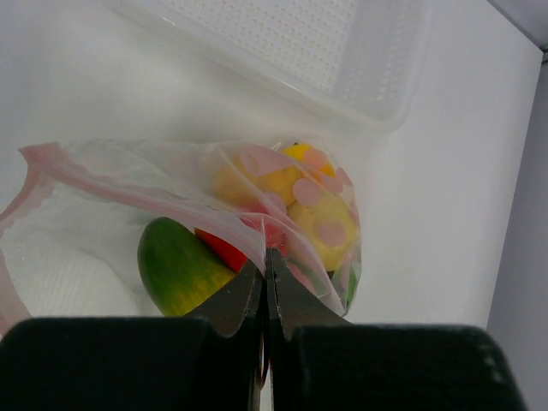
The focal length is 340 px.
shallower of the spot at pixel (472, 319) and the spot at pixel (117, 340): The spot at pixel (117, 340).
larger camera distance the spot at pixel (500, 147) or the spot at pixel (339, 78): The spot at pixel (500, 147).
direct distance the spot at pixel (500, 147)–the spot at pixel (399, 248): 286 mm.
